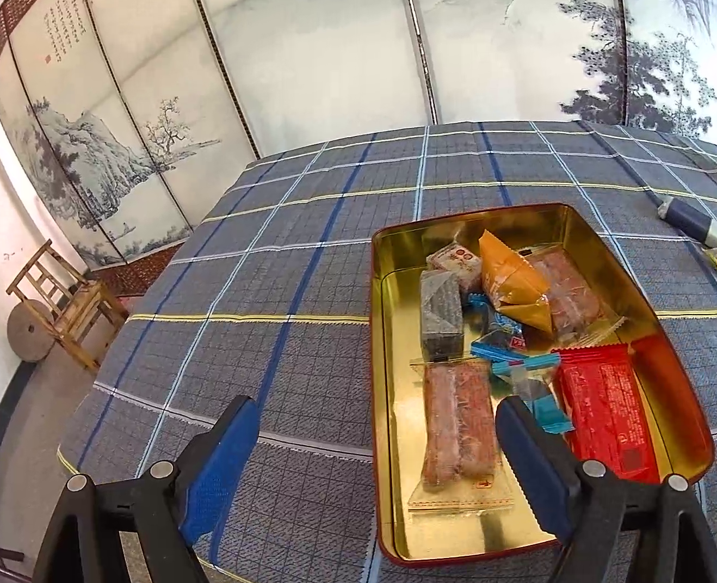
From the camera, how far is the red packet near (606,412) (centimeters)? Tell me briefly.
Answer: 14.6 centimeters from the camera.
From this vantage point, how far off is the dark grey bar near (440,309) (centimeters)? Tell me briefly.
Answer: It's 20.9 centimeters away.
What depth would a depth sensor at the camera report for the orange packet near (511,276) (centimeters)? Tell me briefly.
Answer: Its depth is about 20.4 centimeters.
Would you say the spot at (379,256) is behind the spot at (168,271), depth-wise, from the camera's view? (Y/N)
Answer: N
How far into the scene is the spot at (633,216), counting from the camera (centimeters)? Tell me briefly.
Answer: Maybe 27.5 centimeters.
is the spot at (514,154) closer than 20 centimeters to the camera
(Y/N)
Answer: N
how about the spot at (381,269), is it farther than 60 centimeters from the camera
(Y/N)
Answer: N
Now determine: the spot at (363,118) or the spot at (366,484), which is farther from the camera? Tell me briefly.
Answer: The spot at (363,118) is further away.
